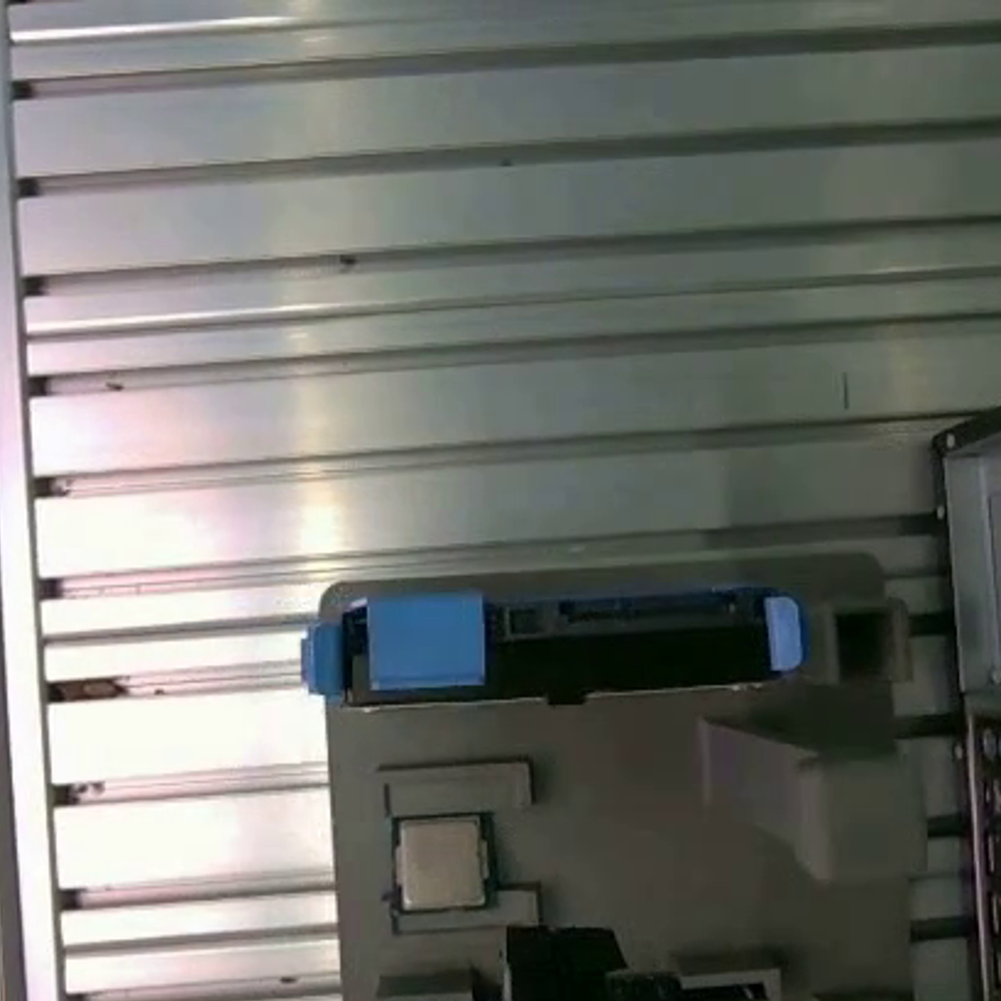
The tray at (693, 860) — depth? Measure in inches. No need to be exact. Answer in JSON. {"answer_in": 14}
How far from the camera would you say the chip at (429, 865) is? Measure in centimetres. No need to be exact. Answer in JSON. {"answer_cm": 36}
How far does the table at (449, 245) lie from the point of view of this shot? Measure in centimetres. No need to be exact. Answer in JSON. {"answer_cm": 39}
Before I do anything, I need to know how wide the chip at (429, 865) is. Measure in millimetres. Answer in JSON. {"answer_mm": 33}
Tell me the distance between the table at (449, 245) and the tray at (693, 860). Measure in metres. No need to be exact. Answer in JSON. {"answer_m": 0.26}
